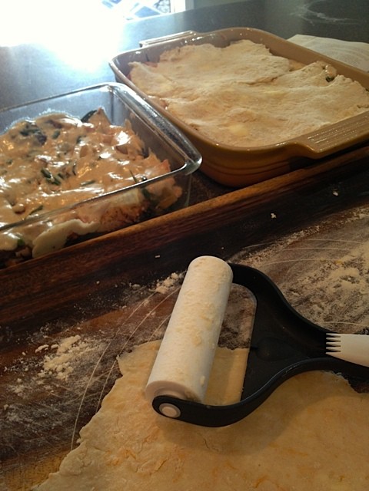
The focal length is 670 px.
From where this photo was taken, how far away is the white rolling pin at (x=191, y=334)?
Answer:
44.4 centimeters
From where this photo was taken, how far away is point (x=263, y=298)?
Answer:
50.8 centimeters
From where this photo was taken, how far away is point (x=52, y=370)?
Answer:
47.9 centimeters
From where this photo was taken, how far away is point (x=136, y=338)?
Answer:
49.9 centimeters
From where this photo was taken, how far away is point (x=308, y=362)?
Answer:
45.4 centimeters
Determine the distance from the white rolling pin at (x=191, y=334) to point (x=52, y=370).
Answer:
10.9 centimeters
